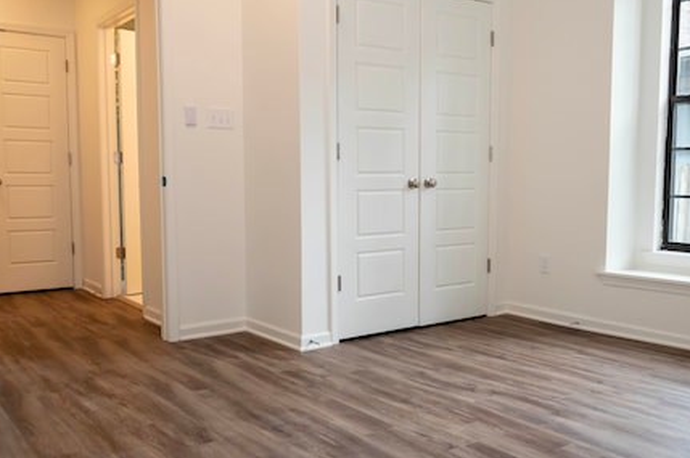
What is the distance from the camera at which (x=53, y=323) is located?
184 inches

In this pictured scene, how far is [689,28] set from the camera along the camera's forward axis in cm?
426

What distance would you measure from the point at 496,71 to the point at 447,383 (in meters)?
2.53

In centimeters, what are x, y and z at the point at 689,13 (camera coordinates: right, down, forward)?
(226, -142, 426)

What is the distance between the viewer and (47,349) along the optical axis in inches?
156

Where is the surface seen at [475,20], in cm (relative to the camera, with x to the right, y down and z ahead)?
(93, -148, 463)

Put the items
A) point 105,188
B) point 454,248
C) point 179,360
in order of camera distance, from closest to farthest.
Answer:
1. point 179,360
2. point 454,248
3. point 105,188

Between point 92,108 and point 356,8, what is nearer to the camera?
point 356,8

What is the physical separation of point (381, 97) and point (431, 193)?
76 centimetres

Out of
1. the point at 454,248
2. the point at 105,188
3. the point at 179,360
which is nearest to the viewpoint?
the point at 179,360

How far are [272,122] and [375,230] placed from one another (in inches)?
37.1

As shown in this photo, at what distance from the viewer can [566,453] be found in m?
2.41

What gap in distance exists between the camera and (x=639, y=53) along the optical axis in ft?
14.5

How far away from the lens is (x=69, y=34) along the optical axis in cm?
594

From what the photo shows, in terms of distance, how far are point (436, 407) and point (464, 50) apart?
2.67m

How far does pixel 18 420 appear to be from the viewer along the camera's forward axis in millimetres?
2812

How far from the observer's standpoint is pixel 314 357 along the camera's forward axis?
12.4 feet

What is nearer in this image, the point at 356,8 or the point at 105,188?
the point at 356,8

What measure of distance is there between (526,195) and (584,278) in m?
0.76

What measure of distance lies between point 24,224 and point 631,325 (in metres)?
5.02

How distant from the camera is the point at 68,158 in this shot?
19.7 ft

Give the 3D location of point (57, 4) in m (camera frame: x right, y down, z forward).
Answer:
(-2.55, -2.00, 5.86)

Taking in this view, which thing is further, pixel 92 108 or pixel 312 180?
pixel 92 108
